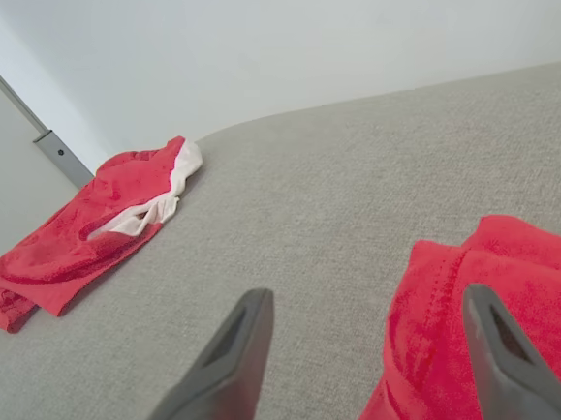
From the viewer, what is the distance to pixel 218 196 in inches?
15.78

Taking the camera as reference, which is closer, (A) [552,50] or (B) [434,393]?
(B) [434,393]

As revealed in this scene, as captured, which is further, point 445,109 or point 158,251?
point 158,251

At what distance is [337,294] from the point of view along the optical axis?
22.0cm

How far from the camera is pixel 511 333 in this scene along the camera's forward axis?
85 millimetres

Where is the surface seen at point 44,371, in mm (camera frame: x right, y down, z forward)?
(-155, 108, 339)

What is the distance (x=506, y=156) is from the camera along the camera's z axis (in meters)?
0.23

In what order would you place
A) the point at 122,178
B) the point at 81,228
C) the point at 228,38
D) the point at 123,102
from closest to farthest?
1. the point at 81,228
2. the point at 122,178
3. the point at 228,38
4. the point at 123,102

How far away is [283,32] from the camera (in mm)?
680

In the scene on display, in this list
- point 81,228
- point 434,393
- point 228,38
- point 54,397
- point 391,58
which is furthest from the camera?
point 228,38

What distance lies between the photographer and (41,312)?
0.42 metres

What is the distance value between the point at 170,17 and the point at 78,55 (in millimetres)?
295

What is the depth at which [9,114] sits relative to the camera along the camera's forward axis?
3.513ft

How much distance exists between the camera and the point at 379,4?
0.57m

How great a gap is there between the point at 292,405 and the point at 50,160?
41.98 inches

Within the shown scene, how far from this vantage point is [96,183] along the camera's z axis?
53.7 cm

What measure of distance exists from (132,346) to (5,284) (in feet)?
0.64

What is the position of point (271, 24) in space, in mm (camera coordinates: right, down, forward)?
(-6, -240, 685)

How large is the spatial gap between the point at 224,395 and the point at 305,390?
0.12 m

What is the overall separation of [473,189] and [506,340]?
15.5 centimetres

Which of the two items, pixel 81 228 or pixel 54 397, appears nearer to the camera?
pixel 54 397

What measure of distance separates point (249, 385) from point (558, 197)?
167mm

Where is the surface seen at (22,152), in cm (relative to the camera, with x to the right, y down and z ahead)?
(-49.4, -10.5, 107.9)
